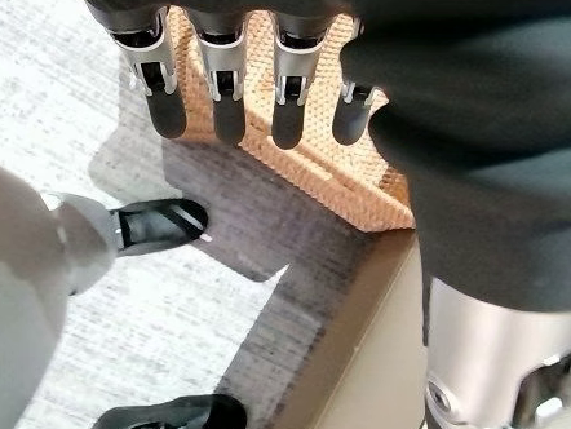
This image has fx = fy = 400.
What's the camera depth reading for point (63,96)? In mm, please. 501 millimetres
Is point (13,301) in front of point (363,403), as seen from the camera? Return a boolean. True
So how far away from us is point (452,220) in this picture? In mm, please. 63 millimetres
At what distance from the camera does point (311,69) appear? In mm, please. 148 millimetres
distance from camera to point (470,247)? In mm, please. 64 millimetres
Report the depth value at point (162,78). In mm, please. 143 millimetres
Estimate the distance that separates point (63,96) and point (452,220). In mm, please. 561 millimetres
how far away is point (162,78) from point (13,301)
In mm, please. 118 millimetres
